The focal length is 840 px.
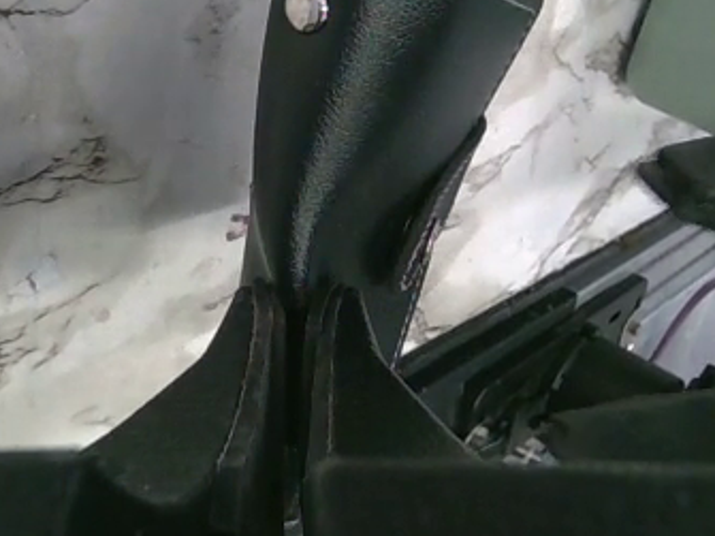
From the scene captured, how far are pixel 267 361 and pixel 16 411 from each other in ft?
0.39

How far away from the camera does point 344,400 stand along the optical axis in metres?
0.09

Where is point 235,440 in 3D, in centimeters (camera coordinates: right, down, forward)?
(-1.2, 1.6, 8.1)

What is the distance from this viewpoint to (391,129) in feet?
0.40

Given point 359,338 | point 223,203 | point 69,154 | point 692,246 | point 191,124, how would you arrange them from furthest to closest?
point 692,246 > point 223,203 > point 191,124 > point 69,154 > point 359,338

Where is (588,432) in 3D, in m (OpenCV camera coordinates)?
(0.046, 0.033, 0.172)

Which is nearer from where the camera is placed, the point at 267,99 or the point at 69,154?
the point at 267,99

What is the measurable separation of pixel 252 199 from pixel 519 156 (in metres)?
0.23

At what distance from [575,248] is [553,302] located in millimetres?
30

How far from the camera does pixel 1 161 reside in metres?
0.17

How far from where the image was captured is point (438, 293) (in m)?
0.34

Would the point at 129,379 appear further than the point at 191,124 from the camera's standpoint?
Yes

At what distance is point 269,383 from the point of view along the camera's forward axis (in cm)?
9.9

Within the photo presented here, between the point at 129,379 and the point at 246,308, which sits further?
the point at 129,379

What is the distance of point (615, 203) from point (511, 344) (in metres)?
0.11

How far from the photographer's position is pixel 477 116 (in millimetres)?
136

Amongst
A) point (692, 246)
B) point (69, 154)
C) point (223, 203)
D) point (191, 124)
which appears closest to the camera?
point (69, 154)

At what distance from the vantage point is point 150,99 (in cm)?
18.8

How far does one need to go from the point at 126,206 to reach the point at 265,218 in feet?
0.27

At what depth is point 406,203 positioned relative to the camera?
0.449 ft

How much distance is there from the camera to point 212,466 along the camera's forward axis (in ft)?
0.24

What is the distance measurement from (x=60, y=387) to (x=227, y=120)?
0.08 meters

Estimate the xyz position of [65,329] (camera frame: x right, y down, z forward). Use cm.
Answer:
(-7.0, 1.5, 20.0)
